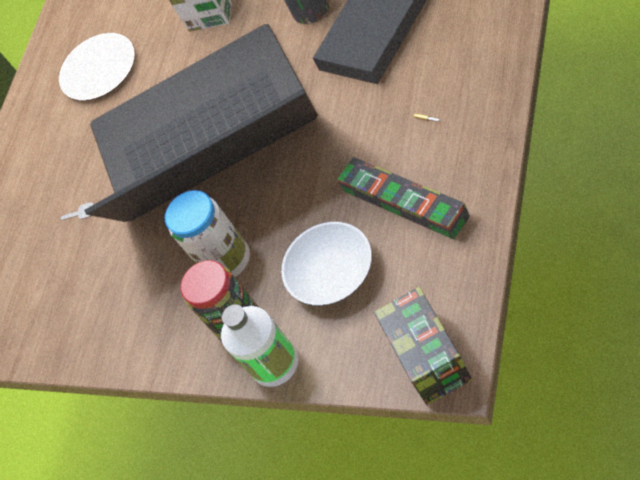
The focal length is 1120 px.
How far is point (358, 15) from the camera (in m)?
1.773
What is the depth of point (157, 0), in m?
2.001
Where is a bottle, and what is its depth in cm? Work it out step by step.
Pixel: (258, 345)
Edge pixels: (238, 360), (277, 326)
Apparent size = √((277 - 238)² + (360 - 326)²) = 52 px
Real size ≈ 6.7 cm
Depth = focal length × real size / apparent size = 1120 × 6.7 / 52 = 144.3 cm
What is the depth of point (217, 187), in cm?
173.3
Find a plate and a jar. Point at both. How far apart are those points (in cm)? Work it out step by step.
Plate: pixel (96, 66), depth ≈ 195.9 cm
Jar: pixel (213, 293), depth ≈ 147.5 cm
Difference across the image ≈ 44.9 cm
Depth difference = 195.9 - 147.5 = 48.4 cm
Total distance = √(difference across the image² + depth difference²) = √(44.9² + 48.4²) = 66.0 cm
